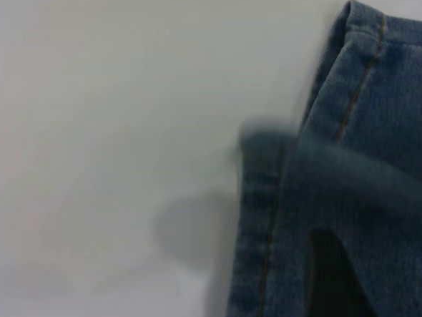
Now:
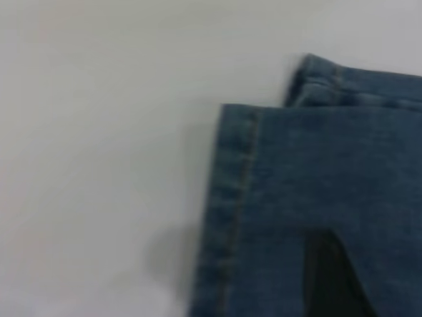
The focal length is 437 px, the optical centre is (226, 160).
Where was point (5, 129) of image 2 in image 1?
[39, 77]
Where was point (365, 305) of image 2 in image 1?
on the gripper
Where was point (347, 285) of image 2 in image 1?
on the gripper
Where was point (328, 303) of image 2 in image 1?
on the gripper
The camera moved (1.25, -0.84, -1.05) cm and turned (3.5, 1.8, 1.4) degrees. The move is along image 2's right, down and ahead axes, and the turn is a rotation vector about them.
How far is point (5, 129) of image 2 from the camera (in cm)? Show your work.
Match in image 1: (39, 77)
Lens distortion: small
With the camera's turn undone = (39, 77) rotated by (-3.5, -1.8, -1.4) degrees = (23, 108)
Disparity in y = 108 - 129 = -21 px
Pixels from centre = 108 - 160 = -52 px
Depth = (focal length × move down - pixels from centre × move ahead) / disparity = (437 × (-0.84) - (-52) × (-1.05)) / (-21) = (-367.08 - 54.6) / (-21) = -421.68 / (-21) = 20.1 cm
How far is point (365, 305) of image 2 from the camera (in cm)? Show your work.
Match in image 1: it moves with the camera, so can't triangulate
Estimated depth ≈ 8.7 cm
